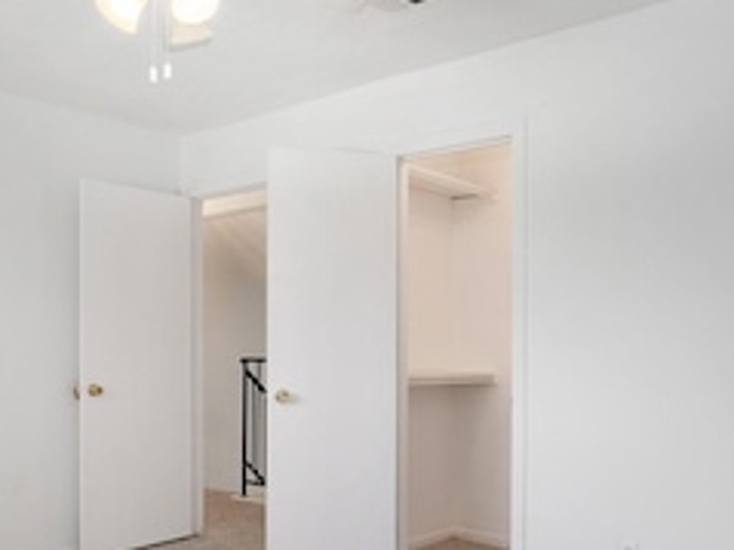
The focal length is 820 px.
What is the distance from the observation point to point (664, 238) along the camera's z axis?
3.25m

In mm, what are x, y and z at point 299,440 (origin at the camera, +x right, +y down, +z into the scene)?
(-337, 808, 3883)

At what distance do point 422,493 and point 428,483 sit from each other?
7 centimetres

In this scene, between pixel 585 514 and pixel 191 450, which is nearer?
pixel 585 514

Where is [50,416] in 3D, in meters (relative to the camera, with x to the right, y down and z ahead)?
(-1.73, 0.77, 4.28)

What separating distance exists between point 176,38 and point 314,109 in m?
1.76

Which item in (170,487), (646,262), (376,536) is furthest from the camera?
(170,487)

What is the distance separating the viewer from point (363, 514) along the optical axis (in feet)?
12.8

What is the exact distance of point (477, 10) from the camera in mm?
3357

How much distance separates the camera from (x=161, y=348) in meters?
4.75

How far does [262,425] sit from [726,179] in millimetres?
4504

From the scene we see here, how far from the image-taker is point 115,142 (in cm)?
476

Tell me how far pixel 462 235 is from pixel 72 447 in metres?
2.68

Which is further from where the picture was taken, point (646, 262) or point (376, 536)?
point (376, 536)

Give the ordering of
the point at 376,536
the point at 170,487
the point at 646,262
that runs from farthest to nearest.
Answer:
the point at 170,487, the point at 376,536, the point at 646,262

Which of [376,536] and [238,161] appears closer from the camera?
[376,536]

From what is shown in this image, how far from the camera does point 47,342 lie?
14.1ft

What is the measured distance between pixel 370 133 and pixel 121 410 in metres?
2.04

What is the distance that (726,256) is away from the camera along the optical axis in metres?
3.10

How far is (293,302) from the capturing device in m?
3.96

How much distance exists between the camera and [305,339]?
394 centimetres

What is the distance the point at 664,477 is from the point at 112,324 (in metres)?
2.93

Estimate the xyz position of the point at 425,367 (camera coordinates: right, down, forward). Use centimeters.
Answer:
(34, 58, 504)
